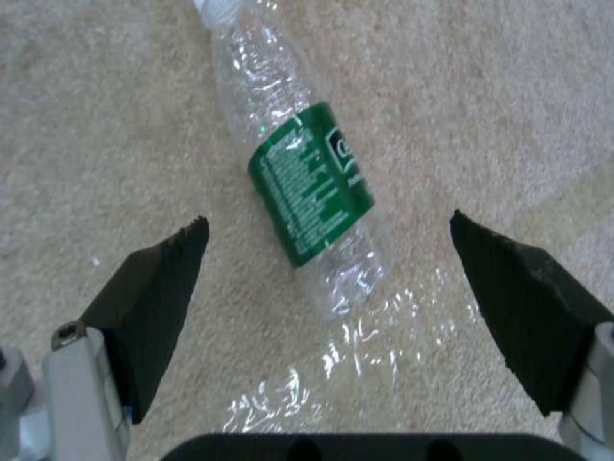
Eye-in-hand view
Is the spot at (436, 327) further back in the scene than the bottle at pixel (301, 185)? yes
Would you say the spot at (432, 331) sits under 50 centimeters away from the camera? yes
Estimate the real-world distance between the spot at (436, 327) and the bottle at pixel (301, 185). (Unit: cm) Estimated: 14.3 centimeters.
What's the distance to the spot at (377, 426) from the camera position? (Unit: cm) 21.3 centimeters.
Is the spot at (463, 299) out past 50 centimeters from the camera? no
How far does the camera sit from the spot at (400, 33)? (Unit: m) 0.279 meters from the camera.
